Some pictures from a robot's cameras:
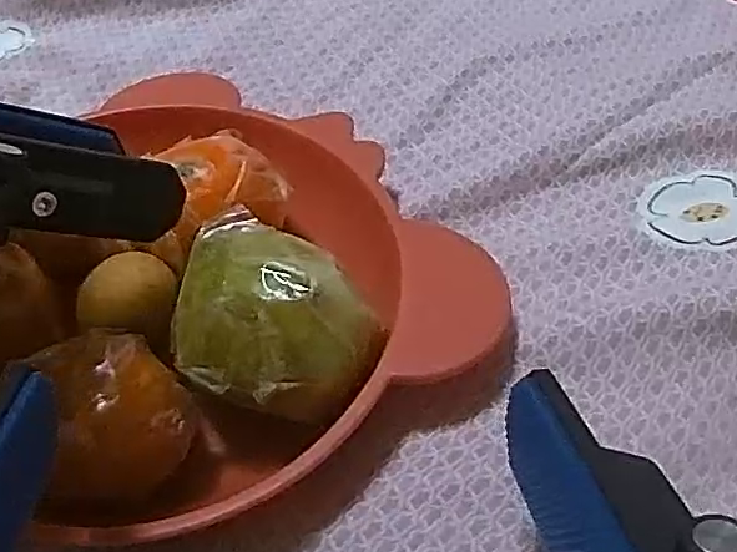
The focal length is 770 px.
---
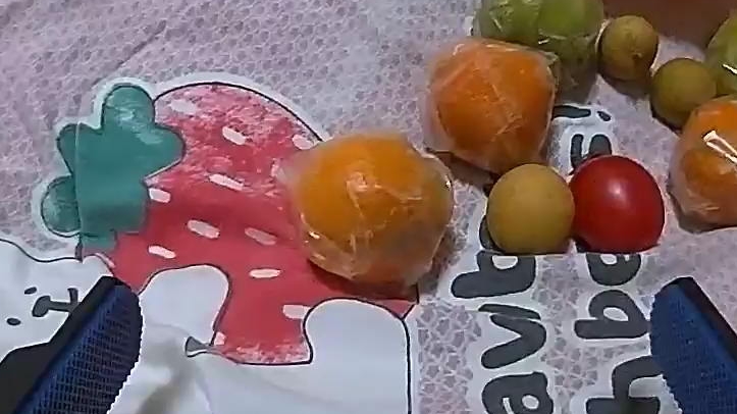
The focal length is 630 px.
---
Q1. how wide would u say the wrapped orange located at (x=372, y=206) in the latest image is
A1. 1.6 inches

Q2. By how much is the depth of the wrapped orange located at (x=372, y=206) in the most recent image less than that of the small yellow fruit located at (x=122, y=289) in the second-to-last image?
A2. 1.3 inches

